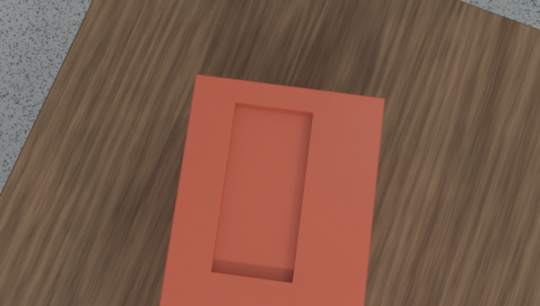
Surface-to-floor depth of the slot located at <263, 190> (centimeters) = 0.4 cm
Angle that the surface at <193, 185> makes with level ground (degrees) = 0 deg
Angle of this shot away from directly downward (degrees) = 9 deg
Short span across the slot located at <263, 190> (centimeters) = 3.5 cm
